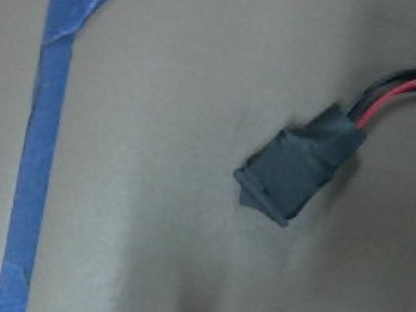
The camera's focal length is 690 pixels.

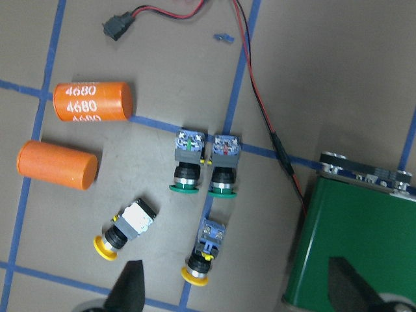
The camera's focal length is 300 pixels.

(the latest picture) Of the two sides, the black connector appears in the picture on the left.
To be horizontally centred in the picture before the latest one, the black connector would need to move left.
